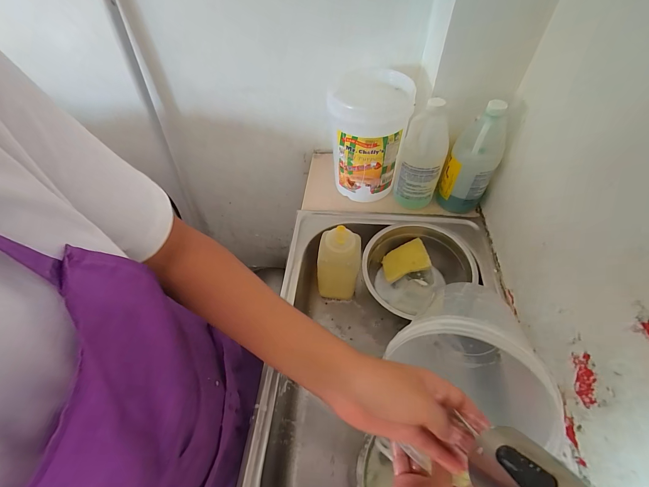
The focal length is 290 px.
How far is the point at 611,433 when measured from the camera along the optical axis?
0.294 metres

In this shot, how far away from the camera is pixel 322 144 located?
29.51 inches

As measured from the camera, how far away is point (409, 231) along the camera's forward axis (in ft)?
2.041

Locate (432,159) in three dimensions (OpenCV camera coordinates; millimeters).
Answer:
(214, -167, 568)

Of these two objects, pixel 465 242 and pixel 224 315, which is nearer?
pixel 224 315

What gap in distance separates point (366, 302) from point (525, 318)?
29.1 cm

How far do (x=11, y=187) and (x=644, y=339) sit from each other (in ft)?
1.635

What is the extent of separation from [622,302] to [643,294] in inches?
0.90

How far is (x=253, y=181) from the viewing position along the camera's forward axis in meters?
0.896

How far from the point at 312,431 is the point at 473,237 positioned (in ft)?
2.359

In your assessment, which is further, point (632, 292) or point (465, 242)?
point (465, 242)

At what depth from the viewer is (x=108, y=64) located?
68.3cm

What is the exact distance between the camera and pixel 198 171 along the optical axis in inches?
34.86

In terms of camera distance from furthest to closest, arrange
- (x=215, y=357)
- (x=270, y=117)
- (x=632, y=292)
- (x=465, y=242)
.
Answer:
1. (x=270, y=117)
2. (x=465, y=242)
3. (x=215, y=357)
4. (x=632, y=292)

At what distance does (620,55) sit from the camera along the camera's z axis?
1.192 feet

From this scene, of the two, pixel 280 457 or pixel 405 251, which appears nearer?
pixel 280 457

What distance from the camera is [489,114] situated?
18.84 inches

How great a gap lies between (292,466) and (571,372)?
422mm

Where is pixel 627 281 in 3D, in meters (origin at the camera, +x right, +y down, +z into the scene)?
(0.299, 0.037, 0.283)

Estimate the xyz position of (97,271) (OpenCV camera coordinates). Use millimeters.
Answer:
(-160, 19, 202)

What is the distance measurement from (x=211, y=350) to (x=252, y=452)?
0.150 metres

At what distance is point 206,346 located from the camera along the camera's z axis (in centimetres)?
39.3

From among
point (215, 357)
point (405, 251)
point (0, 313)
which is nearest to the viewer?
point (0, 313)
